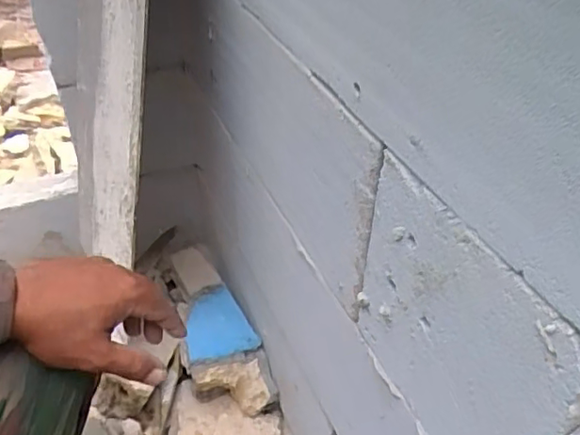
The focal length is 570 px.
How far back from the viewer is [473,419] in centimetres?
38.4

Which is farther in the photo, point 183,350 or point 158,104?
point 158,104

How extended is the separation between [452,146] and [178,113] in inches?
30.59

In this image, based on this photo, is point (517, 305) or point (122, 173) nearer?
point (517, 305)

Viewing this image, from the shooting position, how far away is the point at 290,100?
1.938 ft

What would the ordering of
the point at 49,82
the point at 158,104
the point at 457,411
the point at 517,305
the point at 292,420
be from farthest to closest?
1. the point at 49,82
2. the point at 158,104
3. the point at 292,420
4. the point at 457,411
5. the point at 517,305

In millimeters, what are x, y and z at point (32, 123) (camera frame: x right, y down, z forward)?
(-649, -236, 1448)

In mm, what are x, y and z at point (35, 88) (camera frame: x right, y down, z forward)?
(-713, -360, 1608)

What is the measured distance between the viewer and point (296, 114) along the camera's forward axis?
0.593m

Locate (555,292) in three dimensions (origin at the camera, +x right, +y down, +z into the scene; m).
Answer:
(0.131, 0.037, 0.284)

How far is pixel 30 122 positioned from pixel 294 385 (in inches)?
41.24

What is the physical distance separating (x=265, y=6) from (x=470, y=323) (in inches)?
13.80

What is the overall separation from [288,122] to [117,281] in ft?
0.834

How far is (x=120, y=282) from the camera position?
47.8cm

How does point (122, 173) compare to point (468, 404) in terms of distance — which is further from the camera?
point (122, 173)

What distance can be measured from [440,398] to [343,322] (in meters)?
0.254

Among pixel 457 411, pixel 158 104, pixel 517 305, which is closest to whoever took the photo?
pixel 517 305

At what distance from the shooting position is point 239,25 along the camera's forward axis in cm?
62.1

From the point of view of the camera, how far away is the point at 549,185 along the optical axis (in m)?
0.270

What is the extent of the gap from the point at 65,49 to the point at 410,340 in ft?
2.242

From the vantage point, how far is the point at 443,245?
14.30 inches

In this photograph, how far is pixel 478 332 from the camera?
35.3 cm

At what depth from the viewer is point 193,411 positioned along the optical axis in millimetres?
860
